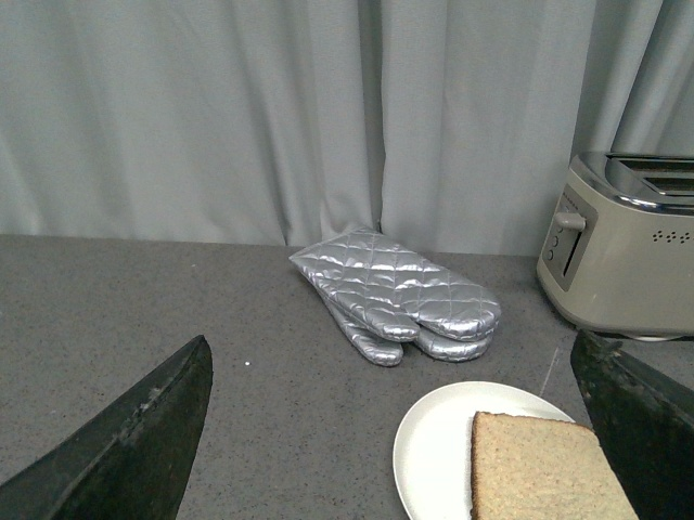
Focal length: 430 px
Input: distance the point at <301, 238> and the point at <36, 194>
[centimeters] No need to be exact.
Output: Just about 42 cm.
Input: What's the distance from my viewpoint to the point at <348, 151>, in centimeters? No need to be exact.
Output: The depth is 61 cm.
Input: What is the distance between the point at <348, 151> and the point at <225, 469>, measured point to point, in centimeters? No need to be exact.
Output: That's roughly 42 cm.
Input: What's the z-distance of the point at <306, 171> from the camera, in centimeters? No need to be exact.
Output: Close to 65 cm.
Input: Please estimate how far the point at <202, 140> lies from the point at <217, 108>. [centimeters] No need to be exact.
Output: Just about 5 cm.
